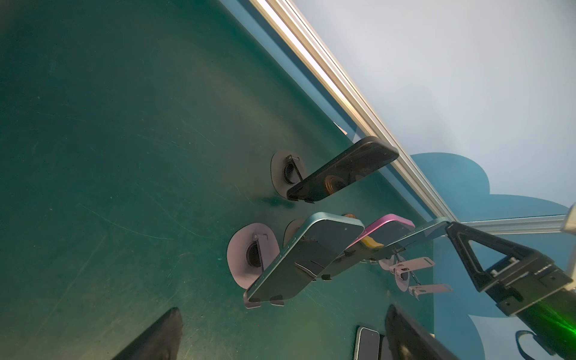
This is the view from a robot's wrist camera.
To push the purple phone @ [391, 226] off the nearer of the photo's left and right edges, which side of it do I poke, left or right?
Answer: Left
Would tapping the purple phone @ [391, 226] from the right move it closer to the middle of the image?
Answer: Yes
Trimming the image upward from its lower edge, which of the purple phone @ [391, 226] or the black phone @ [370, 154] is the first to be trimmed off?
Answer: The purple phone
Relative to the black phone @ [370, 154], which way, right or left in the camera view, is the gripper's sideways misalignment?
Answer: Left
